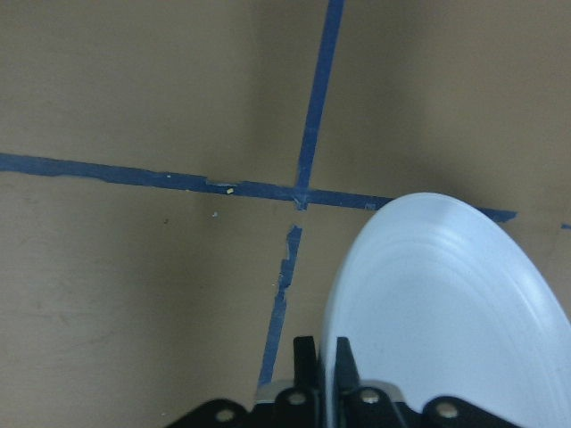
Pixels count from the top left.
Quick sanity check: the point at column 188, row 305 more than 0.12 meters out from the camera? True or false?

true

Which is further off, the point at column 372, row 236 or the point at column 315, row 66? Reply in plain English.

The point at column 315, row 66 is the more distant one.

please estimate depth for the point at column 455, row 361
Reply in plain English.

Its depth is about 0.218 meters.

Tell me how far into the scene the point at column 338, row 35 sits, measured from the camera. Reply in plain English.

0.260 meters or so.

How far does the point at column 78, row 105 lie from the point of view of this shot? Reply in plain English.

It's about 0.233 meters away.

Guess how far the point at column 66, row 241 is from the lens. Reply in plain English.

It's roughly 0.255 meters from the lens.

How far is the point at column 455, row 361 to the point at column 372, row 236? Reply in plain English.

About 0.083 meters apart.

